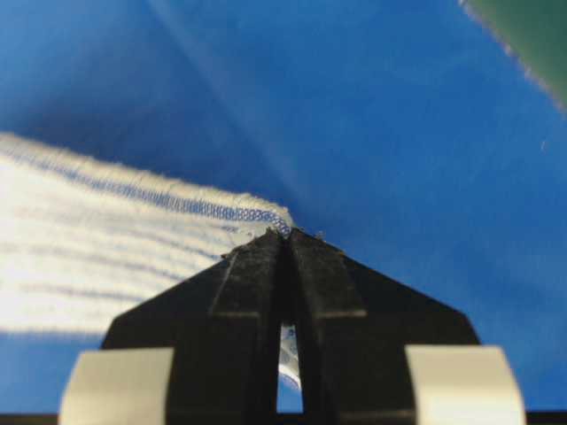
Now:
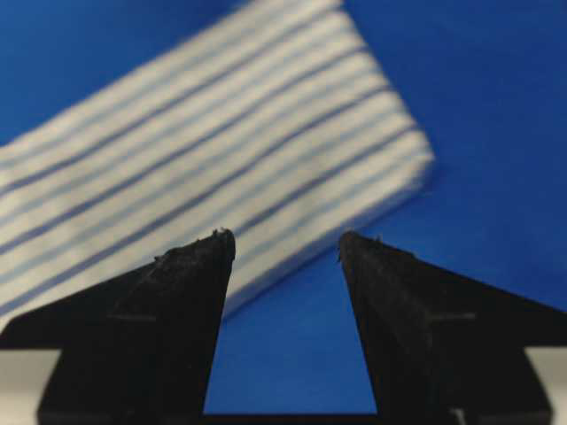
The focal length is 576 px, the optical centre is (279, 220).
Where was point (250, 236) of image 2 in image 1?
hidden
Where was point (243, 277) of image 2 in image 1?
hidden
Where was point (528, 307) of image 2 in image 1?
on the gripper
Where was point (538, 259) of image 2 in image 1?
[491, 270]
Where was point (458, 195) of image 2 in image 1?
[417, 219]
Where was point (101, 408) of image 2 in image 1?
on the gripper
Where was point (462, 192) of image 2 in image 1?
[420, 216]
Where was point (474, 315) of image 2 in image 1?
on the gripper
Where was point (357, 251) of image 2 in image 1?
on the gripper
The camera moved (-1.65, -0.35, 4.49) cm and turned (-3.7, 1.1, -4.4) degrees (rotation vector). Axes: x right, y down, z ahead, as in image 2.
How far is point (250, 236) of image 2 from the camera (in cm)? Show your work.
Match in image 1: hidden, so can't triangulate
Depth ≈ 28.4 cm
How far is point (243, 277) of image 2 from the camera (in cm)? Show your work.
Match in image 1: hidden, so can't triangulate
Depth ≈ 27.9 cm
